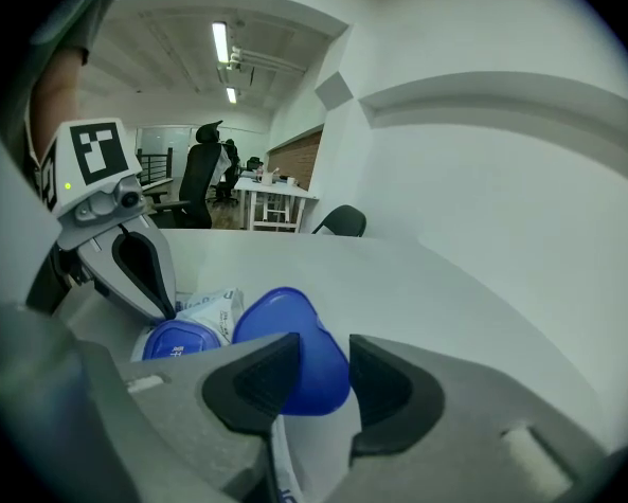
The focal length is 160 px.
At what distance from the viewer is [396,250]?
1.551 ft

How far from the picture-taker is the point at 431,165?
1.786ft

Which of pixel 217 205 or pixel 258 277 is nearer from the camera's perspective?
pixel 258 277

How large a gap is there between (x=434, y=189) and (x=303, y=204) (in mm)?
840

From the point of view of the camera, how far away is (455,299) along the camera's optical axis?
0.28 m

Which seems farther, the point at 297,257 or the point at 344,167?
the point at 344,167

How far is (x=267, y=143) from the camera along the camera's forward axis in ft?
15.02

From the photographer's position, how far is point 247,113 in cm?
391.5

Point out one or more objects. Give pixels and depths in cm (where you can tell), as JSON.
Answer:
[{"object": "lid", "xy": [289, 323]}, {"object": "pack", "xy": [213, 305], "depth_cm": 14.0}]

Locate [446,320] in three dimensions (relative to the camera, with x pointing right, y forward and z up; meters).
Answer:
(0.230, 0.214, -0.121)

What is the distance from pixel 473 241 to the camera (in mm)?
413

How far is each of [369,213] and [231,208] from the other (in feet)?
9.40

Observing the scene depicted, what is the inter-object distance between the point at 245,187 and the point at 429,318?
1.10 m

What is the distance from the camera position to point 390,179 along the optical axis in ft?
2.52

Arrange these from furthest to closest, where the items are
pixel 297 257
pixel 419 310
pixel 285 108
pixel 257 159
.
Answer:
pixel 257 159 → pixel 285 108 → pixel 297 257 → pixel 419 310

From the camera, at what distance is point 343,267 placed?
312 millimetres

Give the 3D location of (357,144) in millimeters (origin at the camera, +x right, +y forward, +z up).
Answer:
(271, 901, 695)

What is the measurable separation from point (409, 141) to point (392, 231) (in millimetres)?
476
